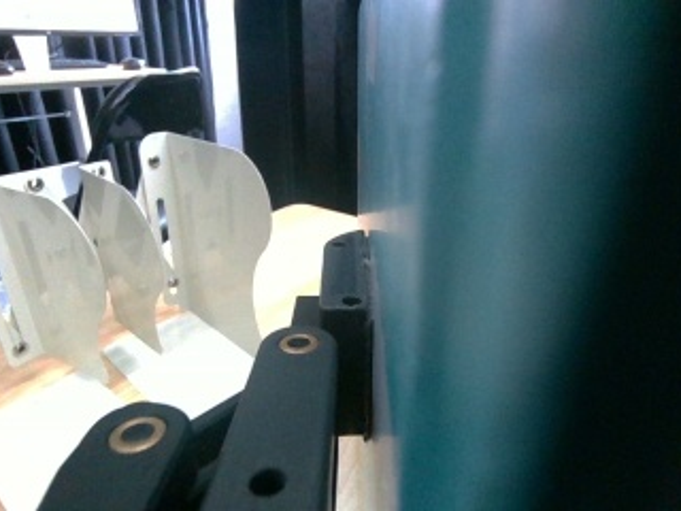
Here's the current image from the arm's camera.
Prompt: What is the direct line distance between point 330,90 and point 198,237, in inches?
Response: 51.8 inches.

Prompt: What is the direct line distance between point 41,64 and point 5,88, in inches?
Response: 5.8 inches.

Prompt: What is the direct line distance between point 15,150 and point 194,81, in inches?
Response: 44.9 inches.

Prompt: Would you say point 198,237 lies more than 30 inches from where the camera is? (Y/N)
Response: N.

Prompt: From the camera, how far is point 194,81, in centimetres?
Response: 112.7 centimetres.

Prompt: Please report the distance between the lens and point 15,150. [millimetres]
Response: 1808 millimetres.

